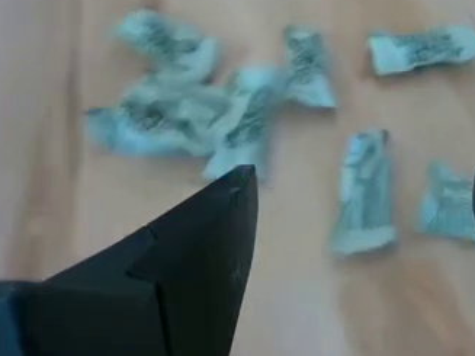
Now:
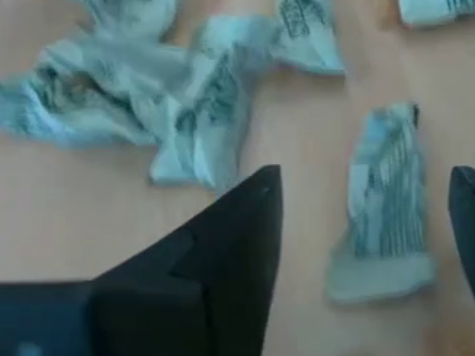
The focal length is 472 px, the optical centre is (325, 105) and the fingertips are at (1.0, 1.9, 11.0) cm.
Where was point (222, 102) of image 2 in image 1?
[255, 127]
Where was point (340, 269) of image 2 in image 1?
[337, 235]
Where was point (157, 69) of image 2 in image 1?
[207, 103]
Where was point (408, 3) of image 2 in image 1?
[380, 59]
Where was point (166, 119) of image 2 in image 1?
[216, 138]
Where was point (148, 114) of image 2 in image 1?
[203, 134]
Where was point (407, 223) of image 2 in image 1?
[380, 206]
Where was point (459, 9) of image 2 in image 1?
[415, 64]
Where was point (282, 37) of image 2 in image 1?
[292, 83]
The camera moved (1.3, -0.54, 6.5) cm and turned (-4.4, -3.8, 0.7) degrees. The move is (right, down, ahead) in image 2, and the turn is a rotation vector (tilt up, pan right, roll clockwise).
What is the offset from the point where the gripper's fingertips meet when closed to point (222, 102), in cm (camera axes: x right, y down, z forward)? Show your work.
In image 1: (255, 127)
Lens distortion: small
Without the rotation = (255, 127) rotated by (4.4, 3.8, -0.7) degrees = (287, 91)
Shift in x = 287 - 222 = 65 px
Pixels from centre = 287 - 325 = -38 px
Depth = (focal length * move right - pixels from centre * move ahead) / shift = (472 * 1.3 - (-38) * 6.5) / 65 = (613.6 - (-247)) / 65 = 860.6 / 65 = 13.2 cm
Right of the camera = (x - centre x) * depth / focal length = (222 - 325) * 13.2 / 472 = -2.9 cm
Down from the camera = (y - centre y) * depth / focal length = (102 - 105) * 13.2 / 472 = -0.1 cm
From the fingertips = (right, down, depth) - fingertips = (-2.9, -0.1, 13.2) - (1.0, 1.9, 11.0) = (-3.9, -2.0, 2.2) cm
Between the fingers? no
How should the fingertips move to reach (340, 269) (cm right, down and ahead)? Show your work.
In image 1: (337, 235)
Lens distortion: small
Without the rotation = (337, 235) rotated by (4.4, 3.8, -0.7) degrees = (369, 197)
Shift in y = 197 - 269 = -72 px
Pixels from centre = 197 - 105 = 92 px
Depth = (focal length * move down - pixels from centre * move ahead) / shift = (472 * (-0.54) - 92 * 6.5) / (-72) = (-254.88 - 598) / (-72) = -852.88 / (-72) = 11.8 cm
Right of the camera = (x - centre x) * depth / focal length = (340 - 325) * 11.8 / 472 = 0.4 cm
Down from the camera = (y - centre y) * depth / focal length = (269 - 105) * 11.8 / 472 = 4.1 cm
From the fingertips = (right, down, depth) - fingertips = (0.4, 4.1, 11.8) - (1.0, 1.9, 11.0) = (-0.6, 2.2, 0.8) cm
Between the fingers? no
